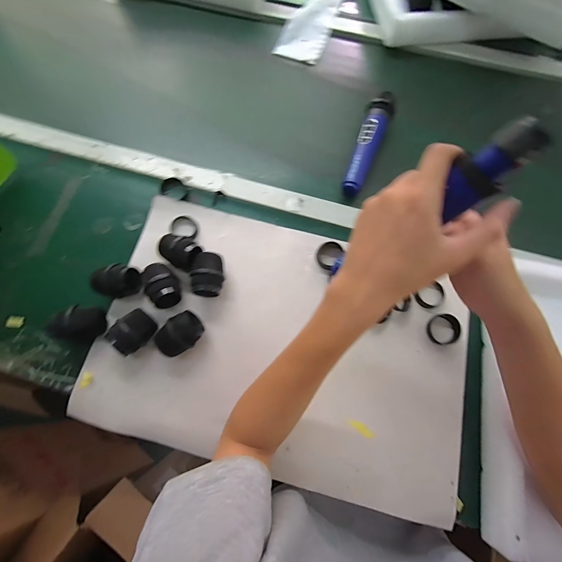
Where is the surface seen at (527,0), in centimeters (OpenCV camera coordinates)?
(43.9, -50.0, 50.6)

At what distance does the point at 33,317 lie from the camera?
41.7 cm

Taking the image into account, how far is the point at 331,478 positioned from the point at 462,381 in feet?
0.721

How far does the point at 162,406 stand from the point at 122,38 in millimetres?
813

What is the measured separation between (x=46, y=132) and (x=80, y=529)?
71.0 cm

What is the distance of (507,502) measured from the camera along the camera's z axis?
1.066ft

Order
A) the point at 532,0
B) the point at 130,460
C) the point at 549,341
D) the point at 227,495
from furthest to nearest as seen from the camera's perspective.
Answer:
1. the point at 130,460
2. the point at 532,0
3. the point at 549,341
4. the point at 227,495

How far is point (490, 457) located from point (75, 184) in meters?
0.725

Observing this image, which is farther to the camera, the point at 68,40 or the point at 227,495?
the point at 68,40

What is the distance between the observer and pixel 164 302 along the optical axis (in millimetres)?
390

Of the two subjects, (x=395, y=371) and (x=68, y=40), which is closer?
(x=395, y=371)

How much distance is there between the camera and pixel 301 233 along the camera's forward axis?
45.1cm

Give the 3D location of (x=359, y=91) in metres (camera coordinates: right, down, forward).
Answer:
(0.151, -0.363, 0.545)

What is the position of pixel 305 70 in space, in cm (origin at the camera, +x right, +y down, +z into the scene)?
(5.0, -43.2, 58.3)

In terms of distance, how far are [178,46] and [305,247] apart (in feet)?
1.965

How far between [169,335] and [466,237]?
0.336 metres

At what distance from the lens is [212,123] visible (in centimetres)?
60.3

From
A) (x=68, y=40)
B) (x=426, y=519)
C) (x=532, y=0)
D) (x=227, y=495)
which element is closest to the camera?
(x=227, y=495)

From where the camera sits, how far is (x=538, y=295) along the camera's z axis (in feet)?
1.437

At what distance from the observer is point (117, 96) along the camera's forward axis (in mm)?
649

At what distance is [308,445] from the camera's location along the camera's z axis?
14.54 inches

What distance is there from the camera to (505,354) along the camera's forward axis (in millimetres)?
296
